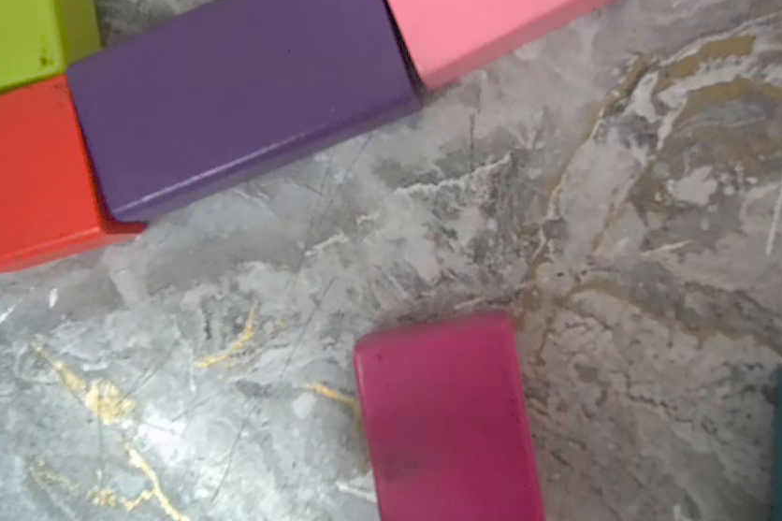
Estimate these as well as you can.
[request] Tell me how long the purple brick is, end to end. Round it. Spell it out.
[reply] six centimetres
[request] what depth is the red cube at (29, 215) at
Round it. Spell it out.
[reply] twelve centimetres
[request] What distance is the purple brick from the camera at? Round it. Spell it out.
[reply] eleven centimetres
